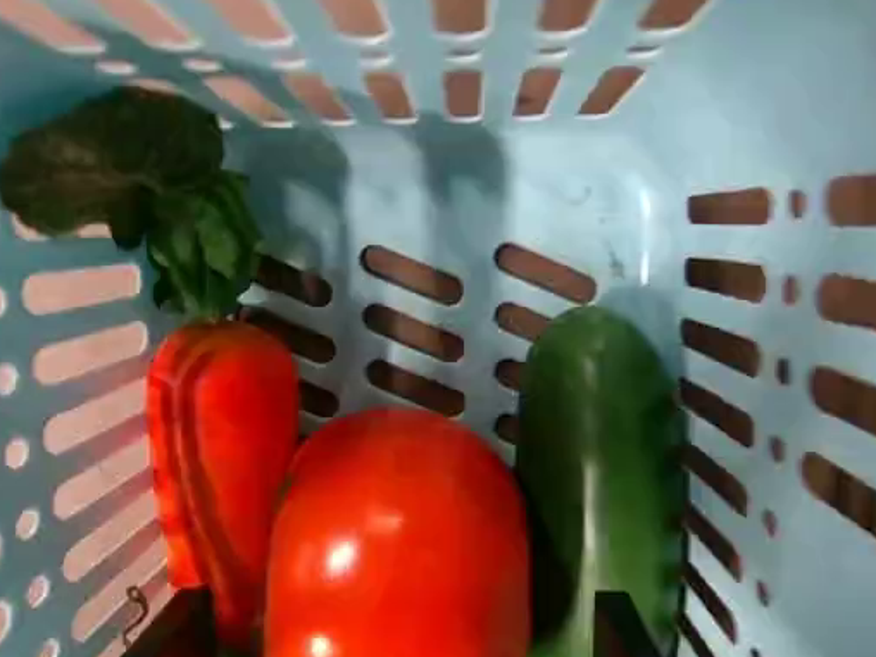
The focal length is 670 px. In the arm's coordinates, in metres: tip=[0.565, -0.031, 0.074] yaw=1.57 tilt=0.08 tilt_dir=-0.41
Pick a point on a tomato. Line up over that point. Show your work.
Tomato: at (395, 621)
Where the gripper would land: (408, 598)
Offset right in the picture ≈ -0.002 m
Offset up in the picture ≈ 0.001 m
Picture right, in the arm's axes = (cos(yaw), sin(yaw)) = (cos(1.57), sin(1.57)) = (0.001, 1.000)
Picture up, in the arm's axes = (-sin(yaw), cos(yaw)) = (-1.000, 0.001)
Move = offset right × picture right + offset up × picture up = -0.002 × (0.001, 1.000) + 0.001 × (-1.000, 0.001) = (-0.001, -0.002) m
Goal = tip + move = (0.565, -0.031) + (-0.001, -0.002) = (0.564, -0.033) m
Length of the move = √((-0.001)² + (-0.002)²) = 0.002 m
Lined up already (within 0.02 m)? 0.002 < 0.02, so yes
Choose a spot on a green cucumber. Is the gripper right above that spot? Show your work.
Green cucumber: at (602, 423)
Where the gripper would land: (408, 598)
Offset right in the picture ≈ 0.049 m
Offset up in the picture ≈ 0.035 m
Picture right, in the arm's axes = (cos(yaw), sin(yaw)) = (cos(1.57), sin(1.57)) = (0.001, 1.000)
Picture up, in the arm's axes = (-sin(yaw), cos(yaw)) = (-1.000, 0.001)
Move = offset right × picture right + offset up × picture up = 0.049 × (0.001, 1.000) + 0.035 × (-1.000, 0.001) = (-0.035, 0.049) m
Goal = tip + move = (0.565, -0.031) + (-0.035, 0.049) = (0.530, 0.018) m
Length of the move = √((-0.035)² + 0.049²) = 0.060 m
Lined up (within 0.02 m)? 0.060 ≥ 0.02, so no
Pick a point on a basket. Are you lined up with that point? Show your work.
Basket: at (725, 145)
Where the gripper would land: (408, 598)
Offset right in the picture ≈ 0.064 m
Offset up in the picture ≈ 0.100 m
Picture right, in the arm's axes = (cos(yaw), sin(yaw)) = (cos(1.57), sin(1.57)) = (0.001, 1.000)
Picture up, in the arm's axes = (-sin(yaw), cos(yaw)) = (-1.000, 0.001)
Move = offset right × picture right + offset up × picture up = 0.064 × (0.001, 1.000) + 0.100 × (-1.000, 0.001) = (-0.100, 0.064) m
Goal = tip + move = (0.565, -0.031) + (-0.100, 0.064) = (0.465, 0.033) m
Length of the move = √((-0.100)² + 0.064²) = 0.119 m
Lined up (within 0.02 m)? 0.119 ≥ 0.02, so no
